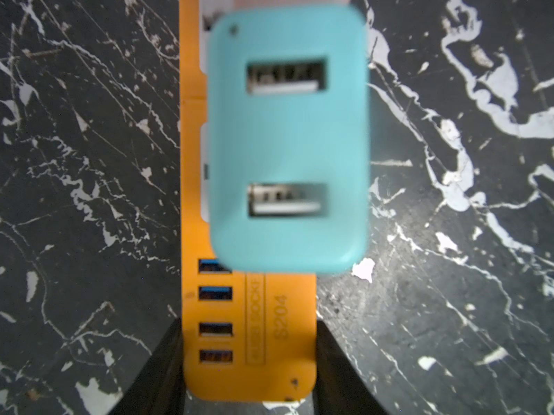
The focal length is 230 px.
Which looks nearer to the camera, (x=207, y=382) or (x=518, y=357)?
(x=207, y=382)

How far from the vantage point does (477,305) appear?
0.390ft

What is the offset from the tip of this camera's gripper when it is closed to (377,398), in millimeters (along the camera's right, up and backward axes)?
(57, -35, -21)

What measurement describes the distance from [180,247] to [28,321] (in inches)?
3.29

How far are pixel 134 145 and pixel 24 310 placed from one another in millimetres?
94

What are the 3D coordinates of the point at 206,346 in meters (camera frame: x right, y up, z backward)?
(-0.024, -0.044, -0.076)

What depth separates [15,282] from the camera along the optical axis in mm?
100

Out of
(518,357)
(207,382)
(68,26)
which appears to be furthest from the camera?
(518,357)

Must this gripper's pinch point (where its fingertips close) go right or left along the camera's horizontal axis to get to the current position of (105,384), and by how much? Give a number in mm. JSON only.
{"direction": "left", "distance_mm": 73}

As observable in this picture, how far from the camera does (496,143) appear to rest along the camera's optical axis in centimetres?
11.6

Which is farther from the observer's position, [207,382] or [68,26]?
[68,26]

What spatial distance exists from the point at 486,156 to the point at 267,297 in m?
0.116

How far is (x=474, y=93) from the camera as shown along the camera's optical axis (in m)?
0.115

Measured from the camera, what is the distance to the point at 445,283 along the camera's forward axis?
0.117 metres

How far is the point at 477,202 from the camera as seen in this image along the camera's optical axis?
0.383 ft

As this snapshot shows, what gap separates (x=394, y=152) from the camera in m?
0.113

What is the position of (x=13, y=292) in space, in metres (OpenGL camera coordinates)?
(-0.129, -0.039, -0.100)

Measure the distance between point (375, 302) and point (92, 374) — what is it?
0.460 ft

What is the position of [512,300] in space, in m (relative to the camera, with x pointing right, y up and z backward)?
(0.107, -0.040, -0.120)

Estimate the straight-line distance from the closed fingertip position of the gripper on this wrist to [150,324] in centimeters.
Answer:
5.1

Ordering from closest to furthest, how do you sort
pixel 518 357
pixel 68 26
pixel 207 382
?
pixel 207 382 < pixel 68 26 < pixel 518 357

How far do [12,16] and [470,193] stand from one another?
0.748 feet

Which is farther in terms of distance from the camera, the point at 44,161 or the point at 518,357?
the point at 518,357

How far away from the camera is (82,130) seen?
0.100m

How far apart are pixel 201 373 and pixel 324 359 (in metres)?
0.041

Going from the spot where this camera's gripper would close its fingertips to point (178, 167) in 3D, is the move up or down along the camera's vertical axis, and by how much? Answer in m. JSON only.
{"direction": "up", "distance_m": 0.067}

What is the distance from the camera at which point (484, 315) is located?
11.9 centimetres
